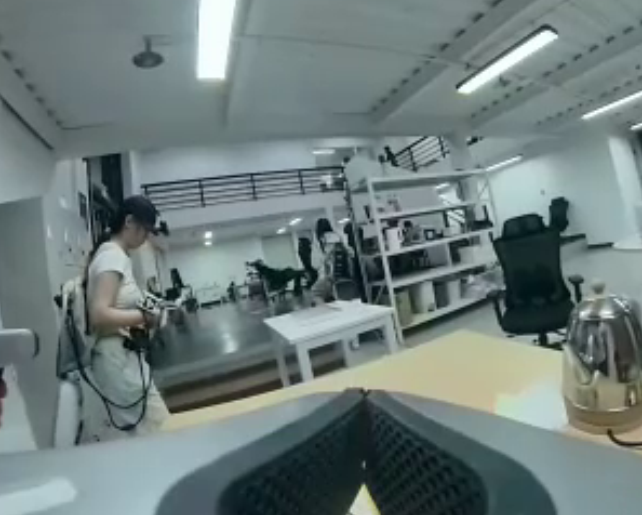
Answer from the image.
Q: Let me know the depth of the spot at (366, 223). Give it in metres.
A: 3.762 m
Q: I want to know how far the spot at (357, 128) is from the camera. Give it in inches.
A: 153.7 in
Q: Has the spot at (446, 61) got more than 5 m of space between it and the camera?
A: no
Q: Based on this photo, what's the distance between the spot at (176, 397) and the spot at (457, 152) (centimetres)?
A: 456.4 cm
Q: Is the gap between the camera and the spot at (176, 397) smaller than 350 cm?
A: yes
